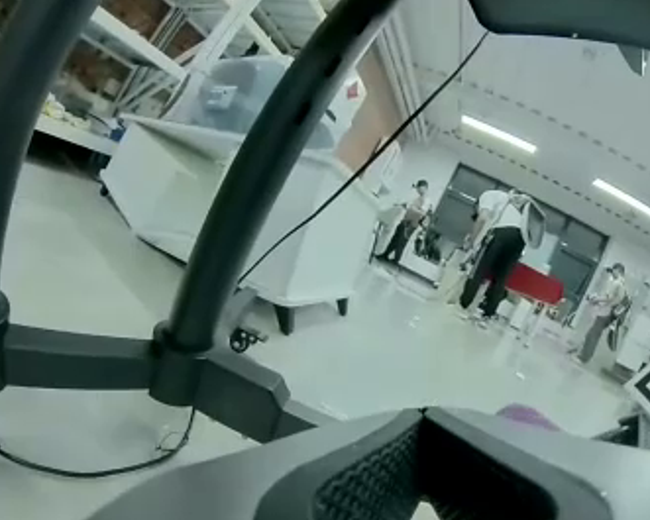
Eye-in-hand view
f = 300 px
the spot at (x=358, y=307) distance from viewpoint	4.4 ft
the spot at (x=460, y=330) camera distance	6.0 ft
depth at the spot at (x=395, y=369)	2.6 ft
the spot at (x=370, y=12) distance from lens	0.8 ft
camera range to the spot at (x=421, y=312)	6.0 ft
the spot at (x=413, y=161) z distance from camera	17.8 ft
